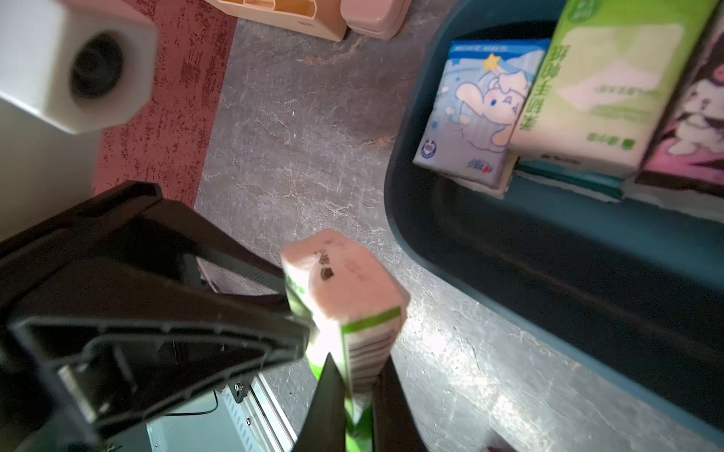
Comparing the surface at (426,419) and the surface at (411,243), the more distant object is the surface at (426,419).
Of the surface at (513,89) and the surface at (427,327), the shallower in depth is the surface at (513,89).
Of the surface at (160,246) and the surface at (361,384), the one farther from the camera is the surface at (160,246).
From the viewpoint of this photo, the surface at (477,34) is 164 millimeters away.
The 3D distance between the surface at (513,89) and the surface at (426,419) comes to 250 millimeters.
